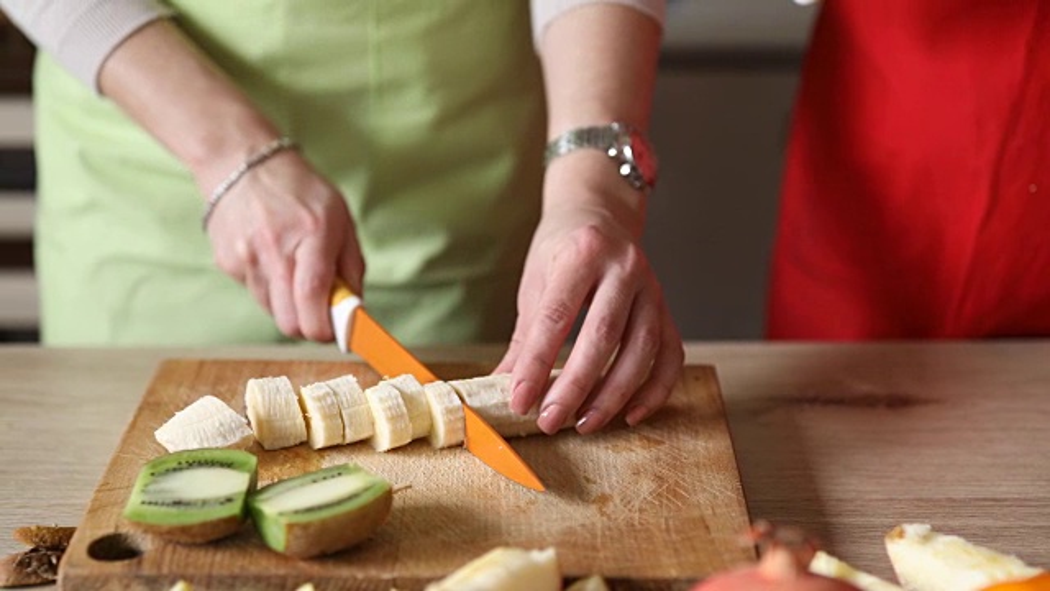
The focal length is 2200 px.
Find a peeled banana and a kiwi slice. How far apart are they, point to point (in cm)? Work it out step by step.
Peeled banana: pixel (346, 414), depth ≈ 97.7 cm
Kiwi slice: pixel (320, 511), depth ≈ 88.0 cm
Difference in the image plane ≈ 3.3 cm
Depth difference = 97.7 − 88.0 = 9.7 cm
Total distance = √(difference in the image plane² + depth difference²) = √(3.3² + 9.7²) = 10.2 cm
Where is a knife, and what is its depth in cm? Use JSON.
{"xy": [407, 363], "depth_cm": 102.6}
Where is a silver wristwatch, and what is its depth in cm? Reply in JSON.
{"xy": [616, 148], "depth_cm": 108.4}
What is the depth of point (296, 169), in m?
1.068
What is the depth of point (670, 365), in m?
1.024
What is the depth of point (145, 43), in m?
1.095
